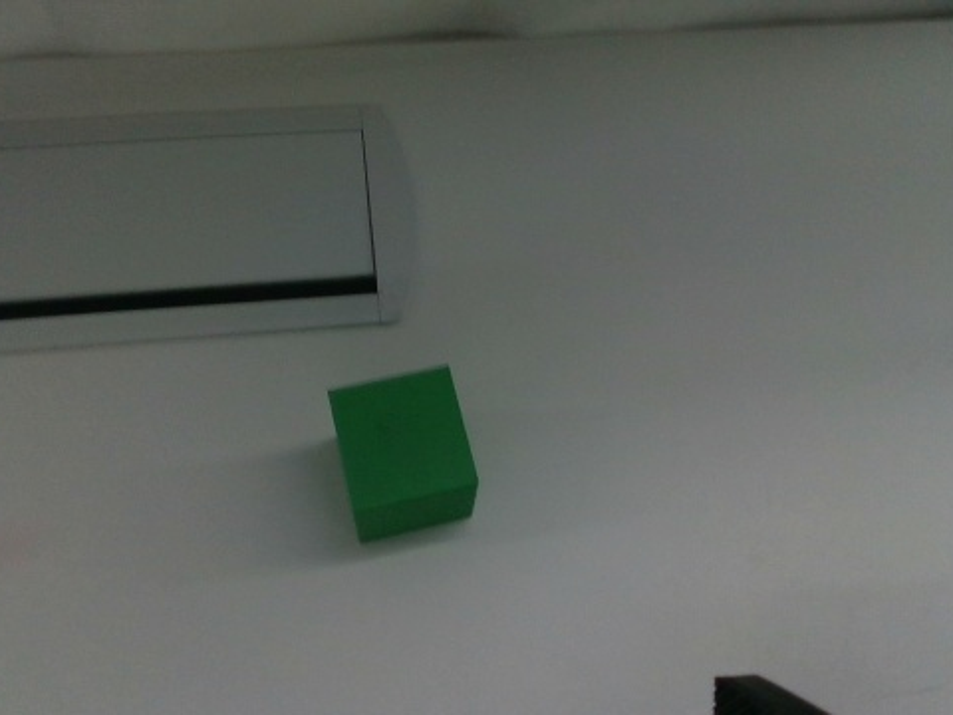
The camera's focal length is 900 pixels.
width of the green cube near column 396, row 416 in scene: 4.3 cm
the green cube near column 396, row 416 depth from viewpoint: 31.6 cm
